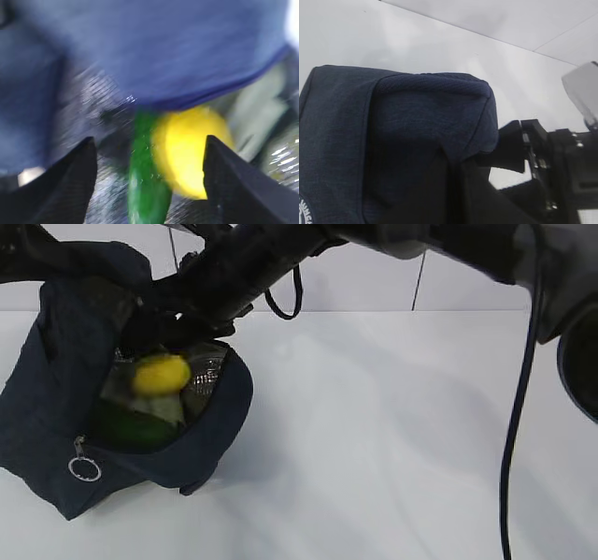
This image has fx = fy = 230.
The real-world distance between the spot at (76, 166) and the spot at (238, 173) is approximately 6.1 cm.
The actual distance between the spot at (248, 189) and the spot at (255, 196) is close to 0.4 cm.
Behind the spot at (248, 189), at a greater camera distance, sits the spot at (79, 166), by 2.0 cm.
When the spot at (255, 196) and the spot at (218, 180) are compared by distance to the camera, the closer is the spot at (255, 196).
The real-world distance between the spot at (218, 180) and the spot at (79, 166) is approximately 5.8 cm.
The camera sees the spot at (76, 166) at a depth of 9.1 cm.
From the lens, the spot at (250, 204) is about 6.9 cm away.
